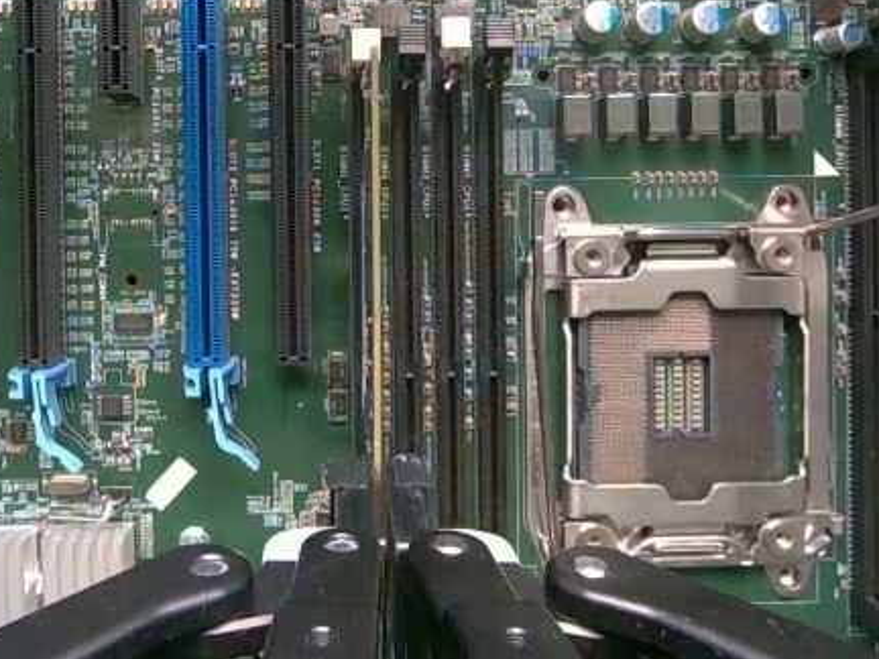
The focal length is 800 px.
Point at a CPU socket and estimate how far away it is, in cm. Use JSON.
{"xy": [686, 334], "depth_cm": 19.7}
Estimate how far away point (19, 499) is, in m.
0.199
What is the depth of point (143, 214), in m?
0.199
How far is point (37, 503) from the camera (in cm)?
19.9
